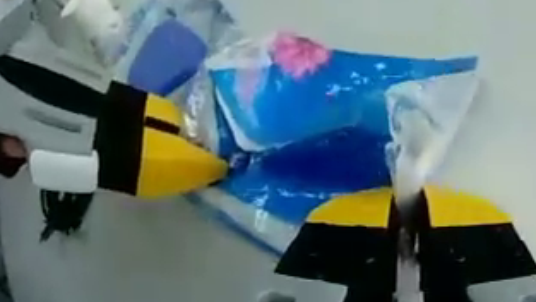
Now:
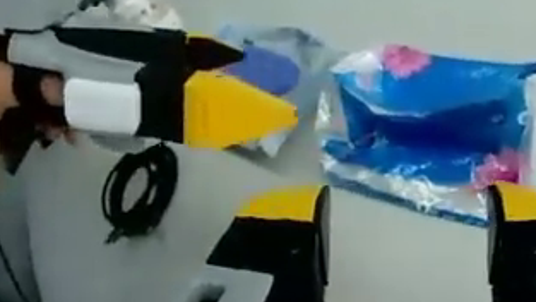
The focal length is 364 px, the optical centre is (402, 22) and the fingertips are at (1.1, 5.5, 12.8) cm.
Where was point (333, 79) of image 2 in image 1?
[210, 79]
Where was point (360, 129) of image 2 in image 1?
[232, 146]
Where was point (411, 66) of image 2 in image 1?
[306, 63]
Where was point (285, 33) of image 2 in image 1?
[202, 2]
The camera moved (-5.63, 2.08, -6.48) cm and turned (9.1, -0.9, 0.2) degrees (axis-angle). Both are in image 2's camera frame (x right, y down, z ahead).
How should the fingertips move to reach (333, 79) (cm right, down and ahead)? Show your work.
In image 1: (210, 79)
Lens distortion: too large to triangulate
Estimated depth ~ 23.2 cm
Right of the camera = (x - centre x) * depth / focal length = (333 - 402) * 23.2 / 364 = -4.4 cm
Down from the camera = (y - centre y) * depth / focal length = (79 - 22) * 23.2 / 364 = 3.6 cm
Offset = (right, down, depth) - fingertips = (-4.4, 3.6, 23.2) - (1.1, 5.5, 12.8) = (-5.5, -1.9, 10.4) cm
Would the fingertips close on that exact spot? no
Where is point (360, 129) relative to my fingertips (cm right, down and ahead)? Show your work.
In image 1: (232, 146)
Lens distortion: too large to triangulate
Estimated depth ~ 22.3 cm
Right of the camera ~ -2.6 cm
Down from the camera ~ 6.8 cm
Offset = (right, down, depth) - fingertips = (-2.6, 6.8, 22.3) - (1.1, 5.5, 12.8) = (-3.7, 1.3, 9.5) cm
Would the fingertips close on that exact spot? no
